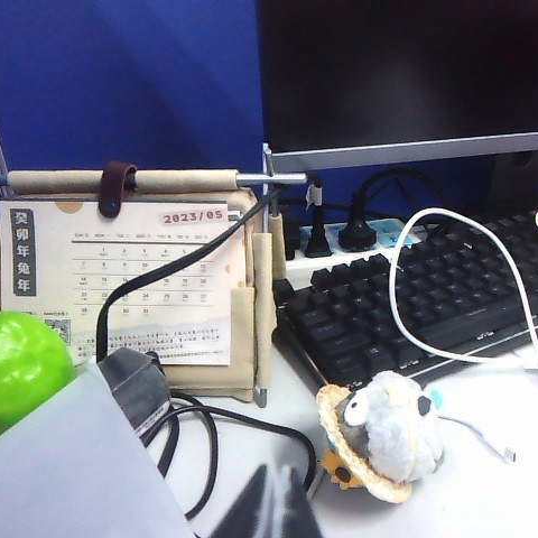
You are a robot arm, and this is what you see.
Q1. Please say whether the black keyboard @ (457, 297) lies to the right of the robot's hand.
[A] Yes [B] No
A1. A

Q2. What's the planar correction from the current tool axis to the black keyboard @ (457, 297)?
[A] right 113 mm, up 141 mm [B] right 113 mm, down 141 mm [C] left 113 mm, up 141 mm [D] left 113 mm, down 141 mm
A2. B

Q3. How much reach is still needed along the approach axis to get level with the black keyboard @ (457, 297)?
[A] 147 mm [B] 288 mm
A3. B

